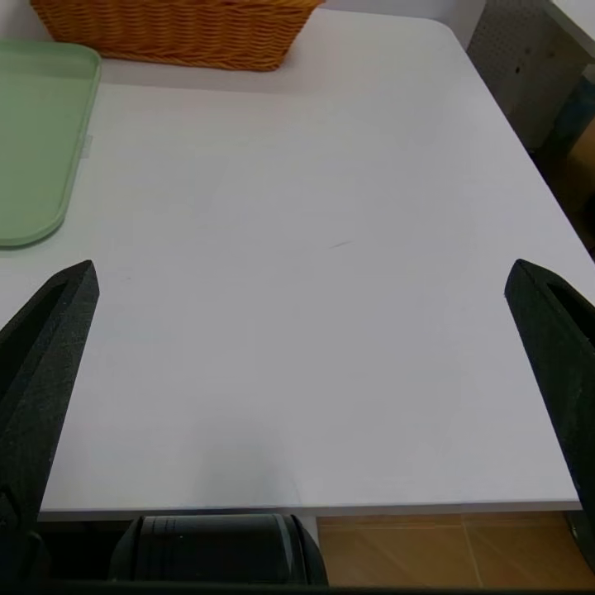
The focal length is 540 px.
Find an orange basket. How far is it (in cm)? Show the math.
Location: (221, 34)
Endpoints: (51, 35), (297, 35)
Size in the image = 297 − 51 = 246 px
Real size ≈ 23.4 cm
Distance = focal length × real size ÷ size in the image = 540 × 23.4 ÷ 246 = 51.4 cm
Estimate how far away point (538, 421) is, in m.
0.32
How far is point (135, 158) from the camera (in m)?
0.43
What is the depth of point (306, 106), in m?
0.51
